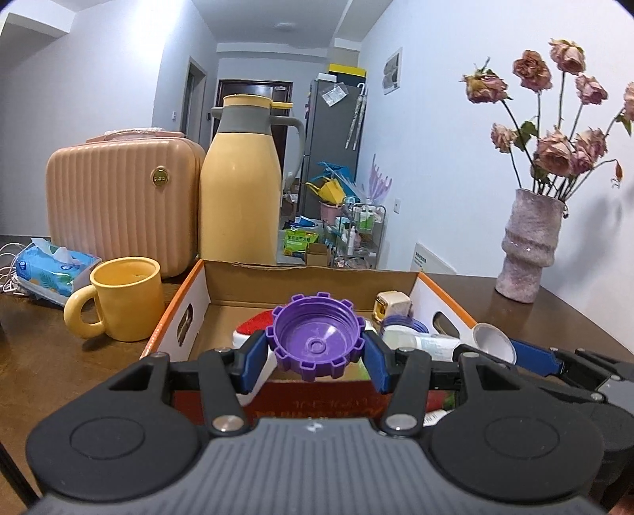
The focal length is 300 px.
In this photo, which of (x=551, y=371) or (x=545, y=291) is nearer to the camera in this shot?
(x=551, y=371)

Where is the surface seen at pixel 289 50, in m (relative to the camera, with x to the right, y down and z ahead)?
(-0.403, -3.178, 3.567)

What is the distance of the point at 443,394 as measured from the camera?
0.23m

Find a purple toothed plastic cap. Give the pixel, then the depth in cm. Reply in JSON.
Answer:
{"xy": [315, 343], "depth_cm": 15.9}

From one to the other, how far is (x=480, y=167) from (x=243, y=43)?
417.1cm

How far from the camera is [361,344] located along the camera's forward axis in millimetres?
140

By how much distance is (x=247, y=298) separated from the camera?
41.5cm

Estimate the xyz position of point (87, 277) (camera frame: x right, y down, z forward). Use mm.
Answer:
(-344, 19, 349)

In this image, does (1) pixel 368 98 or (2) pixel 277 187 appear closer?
(2) pixel 277 187

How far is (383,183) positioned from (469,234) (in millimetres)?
1149

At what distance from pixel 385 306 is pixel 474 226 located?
0.89m

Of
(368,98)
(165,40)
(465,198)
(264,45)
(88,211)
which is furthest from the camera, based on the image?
(264,45)

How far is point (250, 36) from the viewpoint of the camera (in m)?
3.20

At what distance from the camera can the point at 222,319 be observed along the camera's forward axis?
379mm

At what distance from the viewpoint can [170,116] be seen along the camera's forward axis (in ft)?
8.18

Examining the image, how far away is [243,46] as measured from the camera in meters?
3.45

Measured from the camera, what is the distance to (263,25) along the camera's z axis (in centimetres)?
284.4

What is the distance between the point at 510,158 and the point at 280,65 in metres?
4.20
